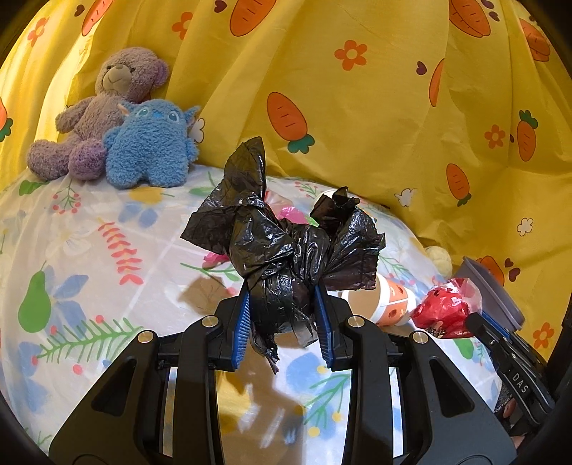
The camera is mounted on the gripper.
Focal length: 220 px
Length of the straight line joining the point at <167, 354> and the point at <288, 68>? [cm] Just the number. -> 51.7
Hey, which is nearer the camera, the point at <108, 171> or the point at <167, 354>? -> point at <167, 354>
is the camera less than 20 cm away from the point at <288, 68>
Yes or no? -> No
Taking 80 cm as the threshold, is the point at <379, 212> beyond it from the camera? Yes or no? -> No
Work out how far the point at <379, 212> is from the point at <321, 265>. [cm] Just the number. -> 47.2
